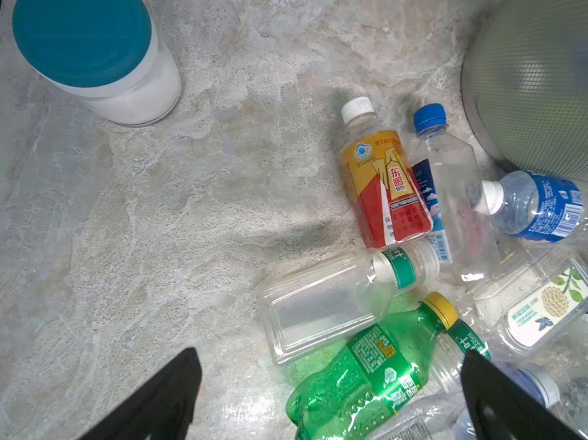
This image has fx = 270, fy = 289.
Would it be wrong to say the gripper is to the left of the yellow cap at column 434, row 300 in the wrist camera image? No
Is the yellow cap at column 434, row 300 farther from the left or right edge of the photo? Left
